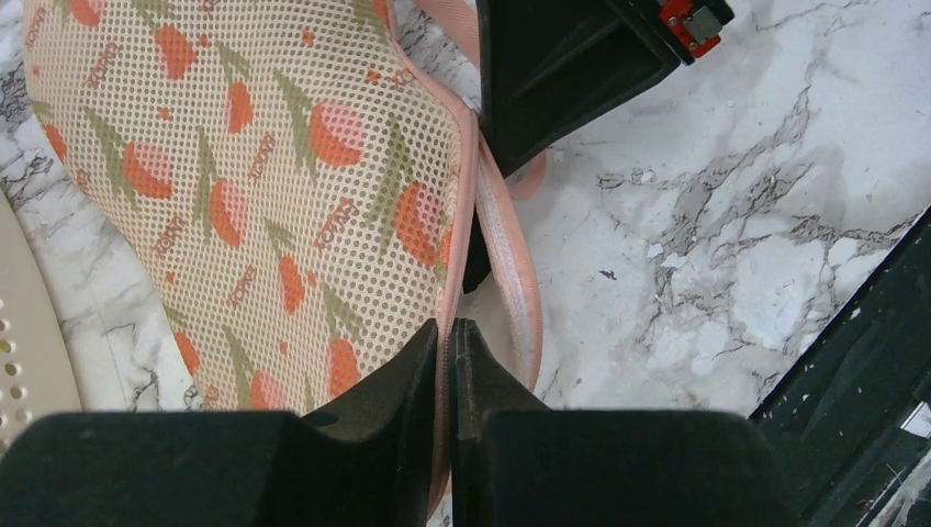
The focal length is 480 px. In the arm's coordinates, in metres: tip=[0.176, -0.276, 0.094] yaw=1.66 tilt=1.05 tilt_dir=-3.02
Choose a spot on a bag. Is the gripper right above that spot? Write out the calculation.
Bag: at (282, 164)
Spot straight below the gripper: (461, 336)
Offset right in the image ≈ -0.065 m
Offset up in the image ≈ 0.065 m
Image right, in the arm's axes = (cos(yaw), sin(yaw)) = (cos(1.66), sin(1.66)) = (-0.089, 0.996)
Image up, in the arm's axes = (-sin(yaw), cos(yaw)) = (-0.996, -0.089)
Move = offset right * image right + offset up * image up = -0.065 * (-0.089, 0.996) + 0.065 * (-0.996, -0.089) = (-0.059, -0.071) m
New position = tip + move = (0.176, -0.276) + (-0.059, -0.071) = (0.117, -0.347) m
Length of the move = sqrt((-0.059)^2 + (-0.071)^2) = 0.092 m
Lined up (within 0.02 m)? 0.092 >= 0.02, so no
